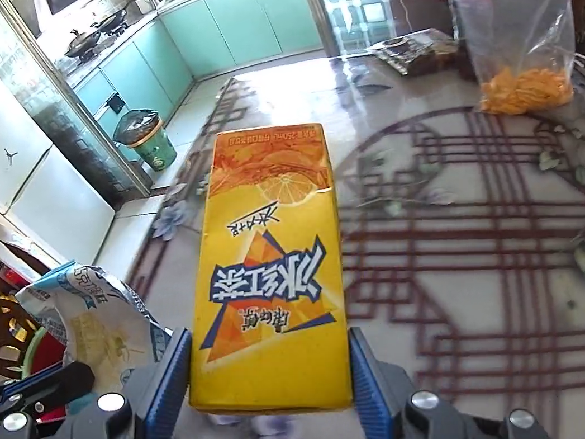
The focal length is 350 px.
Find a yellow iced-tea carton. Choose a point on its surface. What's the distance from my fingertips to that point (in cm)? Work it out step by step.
Where the fingertips would meet: at (272, 342), depth: about 12.9 cm
Yellow iced-tea carton: at (271, 278), depth: about 12.3 cm
Forward = object depth - fingertip depth = 12.3 - 12.9 = -0.6 cm
Right of the fingertips: about 0.0 cm
Down from the fingertips: about -2.6 cm
Total distance = sqrt(forward^2 + right^2 + down^2) = sqrt((-0.6)^2 + 0.0^2 + (-2.6)^2) = 2.7 cm
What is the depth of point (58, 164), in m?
1.539
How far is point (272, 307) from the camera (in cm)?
11.8
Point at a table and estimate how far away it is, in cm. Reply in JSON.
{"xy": [523, 289], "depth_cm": 23.8}
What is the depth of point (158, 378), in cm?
8.8
